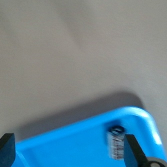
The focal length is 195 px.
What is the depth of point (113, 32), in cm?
28.1
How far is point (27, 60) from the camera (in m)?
0.300
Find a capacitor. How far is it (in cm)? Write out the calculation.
Pixel: (116, 142)
Opposite edges: (115, 125), (115, 159)
Apparent size = 159 − 125 = 34 px
Actual size ≈ 5.4 cm
Distance from the camera = focal length × actual size ÷ apparent size = 195 × 5.4 ÷ 34 = 31.0 cm
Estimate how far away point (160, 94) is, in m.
0.306
